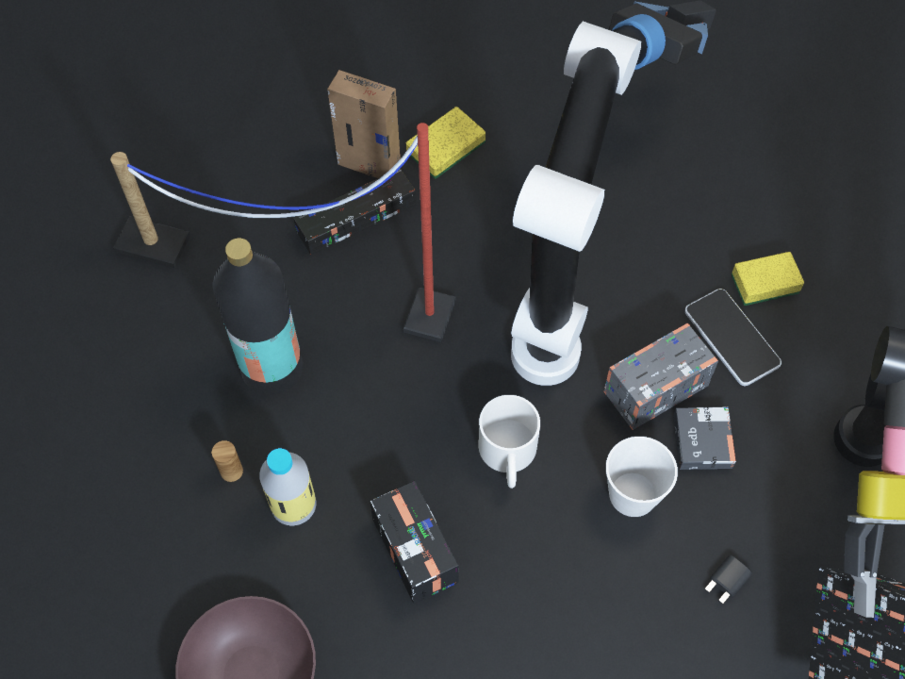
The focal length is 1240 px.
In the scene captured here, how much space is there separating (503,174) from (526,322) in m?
0.35

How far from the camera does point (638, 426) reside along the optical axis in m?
1.71

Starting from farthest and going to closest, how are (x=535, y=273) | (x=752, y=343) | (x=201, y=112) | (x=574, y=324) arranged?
(x=201, y=112), (x=752, y=343), (x=574, y=324), (x=535, y=273)

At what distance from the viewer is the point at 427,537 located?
155.9 cm

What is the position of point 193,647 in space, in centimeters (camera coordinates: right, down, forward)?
(-32.1, 38.2, 153.4)

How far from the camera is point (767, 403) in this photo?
172.6cm

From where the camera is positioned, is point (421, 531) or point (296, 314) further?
point (296, 314)

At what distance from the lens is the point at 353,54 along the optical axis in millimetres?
2029

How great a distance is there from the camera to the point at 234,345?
163.5cm

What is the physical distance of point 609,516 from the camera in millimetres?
1648

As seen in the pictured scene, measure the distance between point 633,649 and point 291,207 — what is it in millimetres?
723

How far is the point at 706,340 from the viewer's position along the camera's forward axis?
1771mm

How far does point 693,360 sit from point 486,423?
0.960 ft

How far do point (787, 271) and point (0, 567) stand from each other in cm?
116.1

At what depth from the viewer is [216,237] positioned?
6.101 feet

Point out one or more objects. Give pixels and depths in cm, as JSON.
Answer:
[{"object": "box", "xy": [660, 375], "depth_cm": 166.0}, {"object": "cup", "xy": [639, 474], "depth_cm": 167.1}]

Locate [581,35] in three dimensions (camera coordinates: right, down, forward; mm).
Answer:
(169, -399, 1620)
